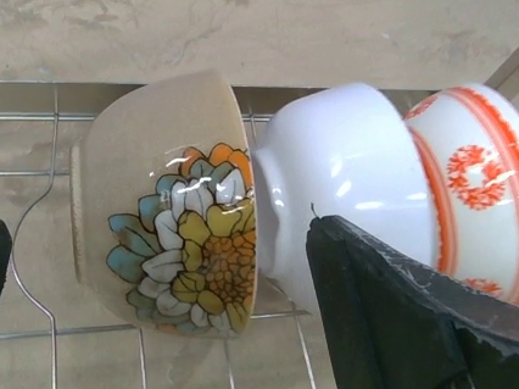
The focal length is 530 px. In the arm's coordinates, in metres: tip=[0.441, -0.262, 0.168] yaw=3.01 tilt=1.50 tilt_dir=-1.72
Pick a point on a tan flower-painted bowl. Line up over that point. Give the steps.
Tan flower-painted bowl: pixel (163, 216)
Going straight down, the gripper lands at: (157, 271)
Gap right in the image ≈ 0.000 m
Gap up in the image ≈ 0.012 m
Image right, in the arm's axes = (cos(yaw), sin(yaw)) = (cos(3.01), sin(3.01)) = (-0.991, 0.131)
Image up, in the arm's axes = (-sin(yaw), cos(yaw)) = (-0.131, -0.991)
Move = gap right · image right + gap up · image up = 0.000 · (-0.991, 0.131) + 0.012 · (-0.131, -0.991) = (-0.002, -0.012) m
New position = tip + move = (0.441, -0.262) + (-0.002, -0.012) = (0.439, -0.274) m
Distance to move = √((-0.002)² + (-0.012)²) = 0.012 m
Already lined up (within 0.02 m)? 0.012 < 0.02, so yes
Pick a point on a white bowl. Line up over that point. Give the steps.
White bowl: pixel (336, 161)
Going straight down, the gripper lands at: (157, 271)
Gap right in the image ≈ 0.067 m
Gap up in the image ≈ 0.047 m
Image right, in the arm's axes = (cos(yaw), sin(yaw)) = (cos(3.01), sin(3.01)) = (-0.991, 0.131)
Image up, in the arm's axes = (-sin(yaw), cos(yaw)) = (-0.131, -0.991)
Move = gap right · image right + gap up · image up = 0.067 · (-0.991, 0.131) + 0.047 · (-0.131, -0.991) = (-0.073, -0.038) m
New position = tip + move = (0.441, -0.262) + (-0.073, -0.038) = (0.368, -0.300) m
Distance to move = √((-0.073)² + (-0.038)²) = 0.082 m
Already lined up (within 0.02 m)? 0.082 ≥ 0.02, so no
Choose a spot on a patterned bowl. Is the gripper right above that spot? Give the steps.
Patterned bowl: pixel (483, 160)
Going straight down, the gripper lands at: (157, 271)
Gap right in the image ≈ 0.133 m
Gap up in the image ≈ 0.056 m
Image right, in the arm's axes = (cos(yaw), sin(yaw)) = (cos(3.01), sin(3.01)) = (-0.991, 0.131)
Image up, in the arm's axes = (-sin(yaw), cos(yaw)) = (-0.131, -0.991)
Move = gap right · image right + gap up · image up = 0.133 · (-0.991, 0.131) + 0.056 · (-0.131, -0.991) = (-0.139, -0.038) m
New position = tip + move = (0.441, -0.262) + (-0.139, -0.038) = (0.302, -0.300) m
Distance to move = √((-0.139)² + (-0.038)²) = 0.144 m
Lined up (within 0.02 m)? 0.144 ≥ 0.02, so no
